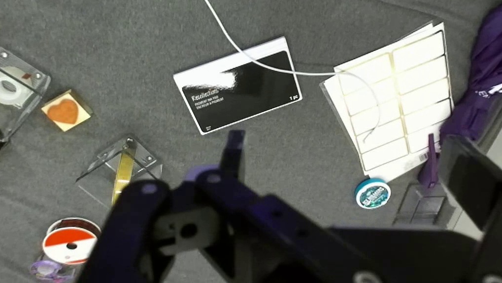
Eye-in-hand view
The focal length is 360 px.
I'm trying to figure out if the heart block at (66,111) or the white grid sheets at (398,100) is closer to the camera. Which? the heart block
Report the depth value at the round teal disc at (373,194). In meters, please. 0.801 meters
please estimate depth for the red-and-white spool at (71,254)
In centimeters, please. 70.9 centimeters
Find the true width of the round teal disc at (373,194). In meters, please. 0.084 meters
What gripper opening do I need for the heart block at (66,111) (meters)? 0.054 meters
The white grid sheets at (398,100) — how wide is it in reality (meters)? 0.226 meters
